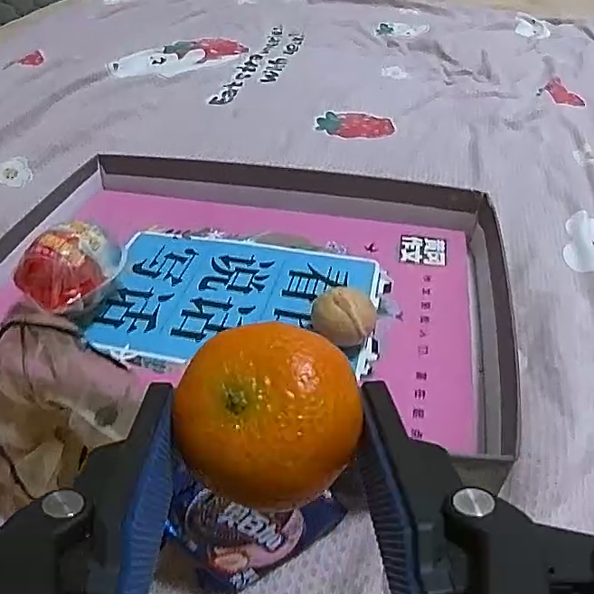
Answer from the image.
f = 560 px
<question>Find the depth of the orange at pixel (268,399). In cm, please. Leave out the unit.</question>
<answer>9.9</answer>
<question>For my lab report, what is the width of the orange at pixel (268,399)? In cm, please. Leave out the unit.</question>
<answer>3.7</answer>
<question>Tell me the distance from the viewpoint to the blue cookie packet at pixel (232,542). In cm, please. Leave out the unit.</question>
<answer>18.5</answer>
